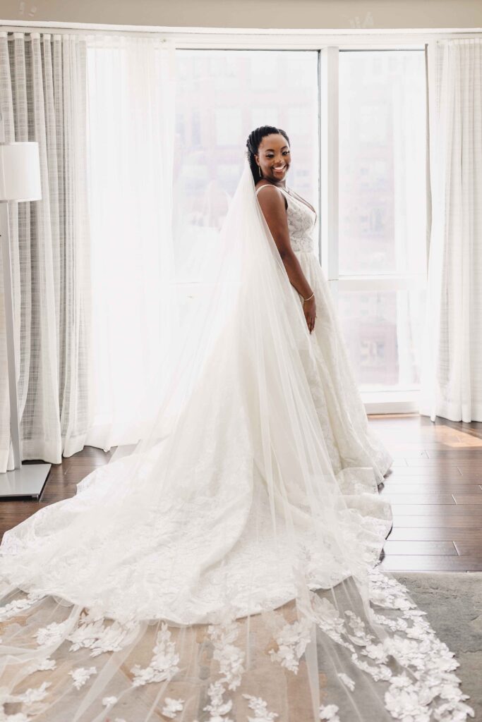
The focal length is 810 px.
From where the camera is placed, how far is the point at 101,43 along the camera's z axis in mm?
4629

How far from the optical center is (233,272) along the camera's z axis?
3.50 m

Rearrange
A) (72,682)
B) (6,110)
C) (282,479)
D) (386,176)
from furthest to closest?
(386,176)
(6,110)
(282,479)
(72,682)

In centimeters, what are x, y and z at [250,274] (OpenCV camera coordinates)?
(4, -37, 348)

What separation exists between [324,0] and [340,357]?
85.5 inches

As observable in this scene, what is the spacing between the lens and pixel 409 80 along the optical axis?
17.3ft

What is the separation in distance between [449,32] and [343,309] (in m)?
1.82

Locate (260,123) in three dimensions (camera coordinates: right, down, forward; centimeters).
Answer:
(13, -152, 520)

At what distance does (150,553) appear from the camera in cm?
289

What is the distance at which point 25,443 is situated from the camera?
4.60 m

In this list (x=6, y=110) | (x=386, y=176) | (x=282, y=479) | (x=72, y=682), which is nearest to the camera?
(x=72, y=682)

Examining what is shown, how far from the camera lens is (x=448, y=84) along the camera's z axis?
16.2 ft

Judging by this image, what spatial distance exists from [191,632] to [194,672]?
211 mm

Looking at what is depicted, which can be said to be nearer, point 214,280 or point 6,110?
point 214,280

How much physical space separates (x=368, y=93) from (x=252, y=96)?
764 millimetres

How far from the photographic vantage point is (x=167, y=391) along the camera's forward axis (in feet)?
10.7

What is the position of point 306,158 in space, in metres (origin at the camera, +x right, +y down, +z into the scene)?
(0.43, -1.31, 5.29)

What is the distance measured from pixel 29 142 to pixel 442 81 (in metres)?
2.54

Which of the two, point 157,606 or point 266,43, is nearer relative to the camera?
point 157,606

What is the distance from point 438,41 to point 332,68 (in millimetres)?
654

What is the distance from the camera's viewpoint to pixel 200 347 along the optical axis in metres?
3.38

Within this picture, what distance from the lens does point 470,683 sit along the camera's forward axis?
7.50 ft

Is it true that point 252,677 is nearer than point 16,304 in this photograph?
Yes
